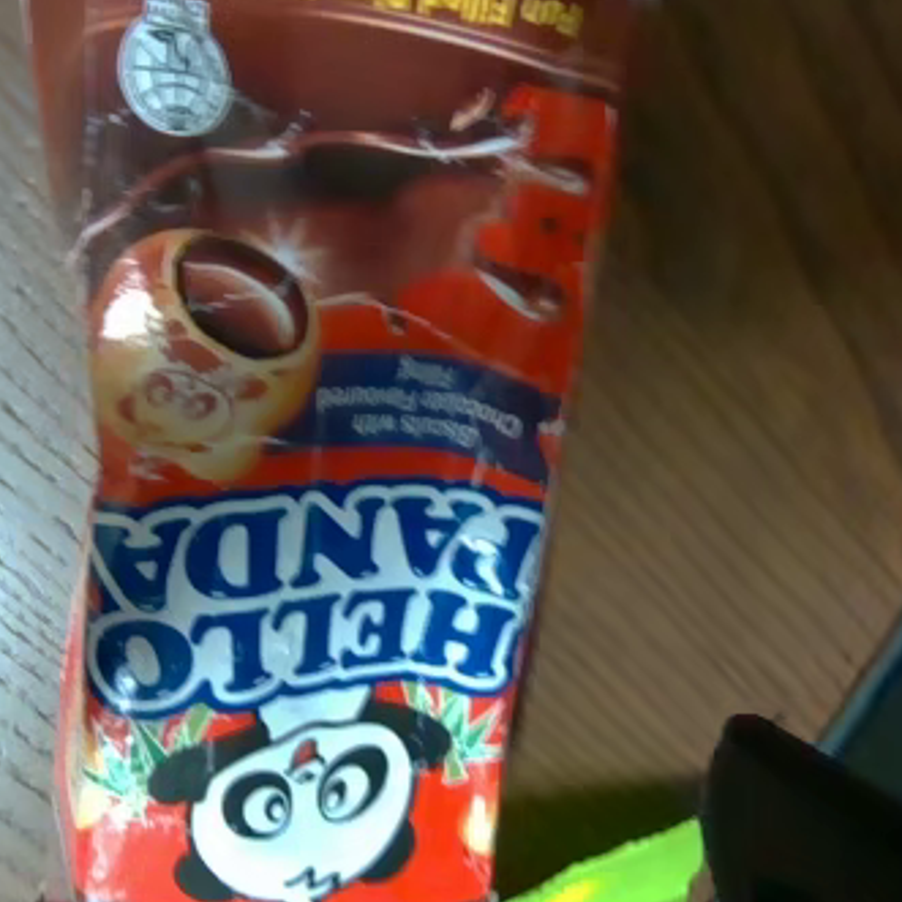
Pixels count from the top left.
What two moves in the plane normal to the approach direction would put the TCP in line with the red Hello Panda packet located at 322,423?
right: 0 mm / up: 31 mm
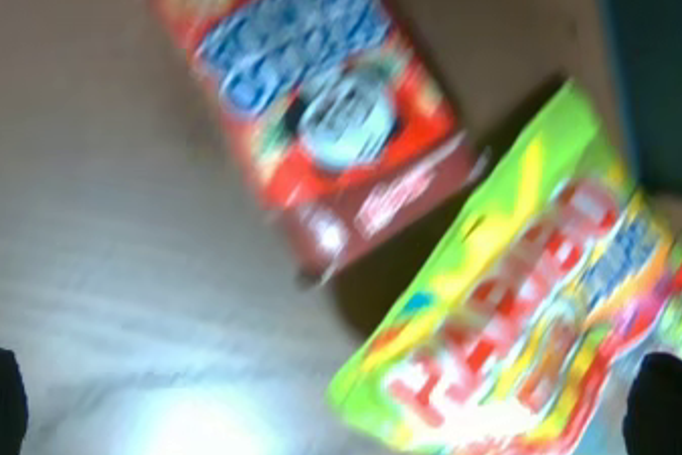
What two moves in the plane normal to the approach direction would put the TCP in line with the red snack packet?
left: 13 mm / up: 25 mm
